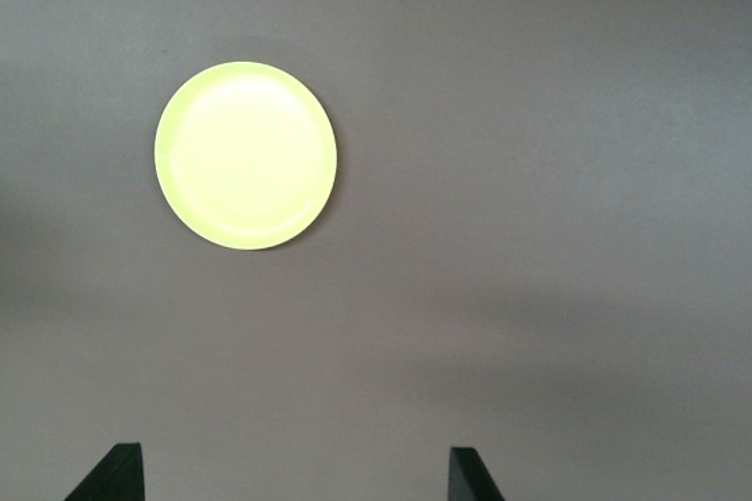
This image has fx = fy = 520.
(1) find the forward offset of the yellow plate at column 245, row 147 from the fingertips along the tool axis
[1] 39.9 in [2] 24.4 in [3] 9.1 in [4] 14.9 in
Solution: 4
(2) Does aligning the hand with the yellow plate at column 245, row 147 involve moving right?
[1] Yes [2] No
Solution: 2
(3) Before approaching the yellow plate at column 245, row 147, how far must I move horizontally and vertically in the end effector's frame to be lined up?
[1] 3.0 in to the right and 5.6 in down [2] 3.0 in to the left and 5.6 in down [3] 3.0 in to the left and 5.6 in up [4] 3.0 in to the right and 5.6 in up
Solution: 3
